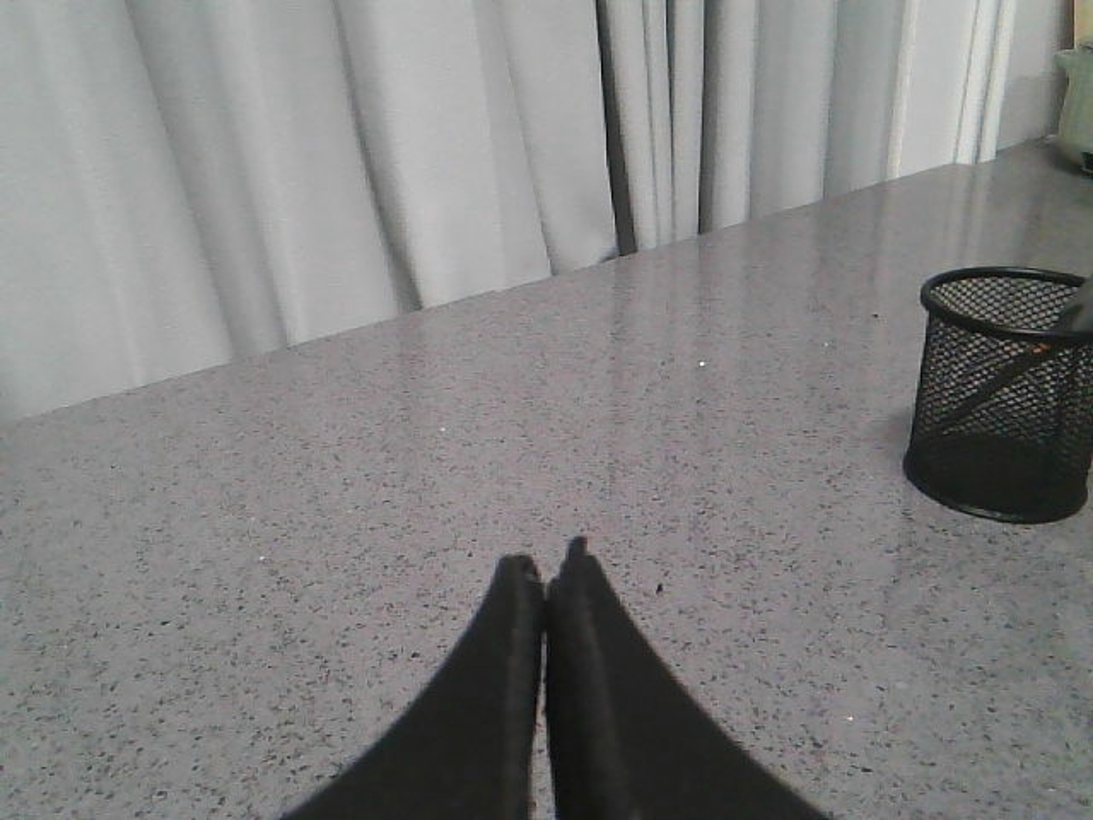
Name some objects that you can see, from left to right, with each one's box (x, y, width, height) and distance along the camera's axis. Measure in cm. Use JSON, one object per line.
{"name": "white curtain", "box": [0, 0, 1013, 419], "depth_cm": 57.6}
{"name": "black mesh cup", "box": [903, 268, 190, 255], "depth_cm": 37.9}

